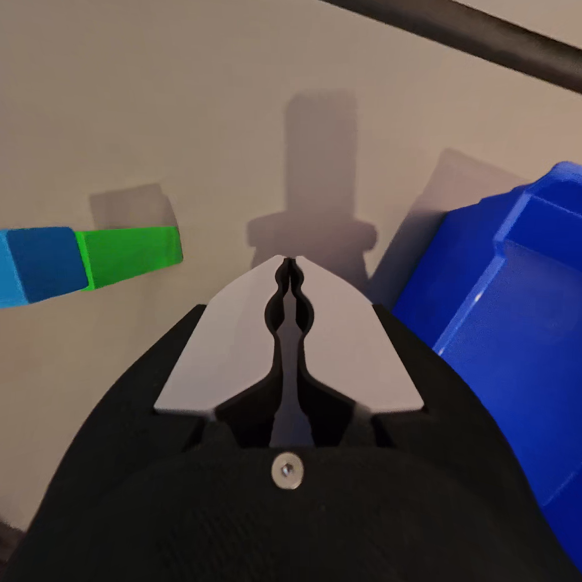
Question: Judge whether the spot at (181, 105) lies more than 10 cm away from the camera.
Answer: Yes.

Question: Judge whether the spot at (504, 119) lies more than 40 cm away from the camera.
Answer: No.

Question: Judge whether the spot at (363, 400) lies more than 14 cm away from the camera.
Answer: No.

Question: Judge whether the spot at (125, 296) lies more than 10 cm away from the camera.
Answer: Yes.

